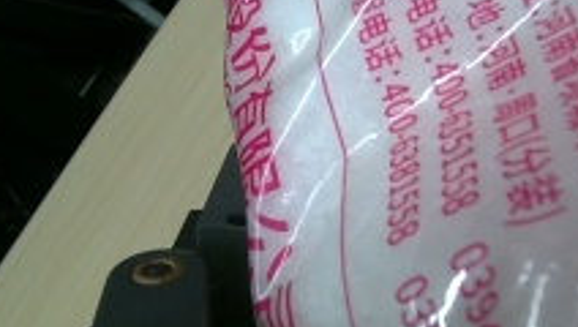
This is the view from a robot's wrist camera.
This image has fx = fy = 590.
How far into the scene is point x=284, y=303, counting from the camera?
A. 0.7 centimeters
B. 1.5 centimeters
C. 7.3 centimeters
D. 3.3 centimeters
C
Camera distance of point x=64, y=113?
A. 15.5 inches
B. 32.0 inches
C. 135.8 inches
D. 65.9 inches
D
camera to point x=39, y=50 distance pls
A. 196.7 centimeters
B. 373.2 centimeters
A
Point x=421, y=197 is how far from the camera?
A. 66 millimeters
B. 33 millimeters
A
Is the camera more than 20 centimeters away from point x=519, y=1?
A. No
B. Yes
A
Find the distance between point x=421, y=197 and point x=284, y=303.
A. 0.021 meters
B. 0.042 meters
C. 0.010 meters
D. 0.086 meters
A
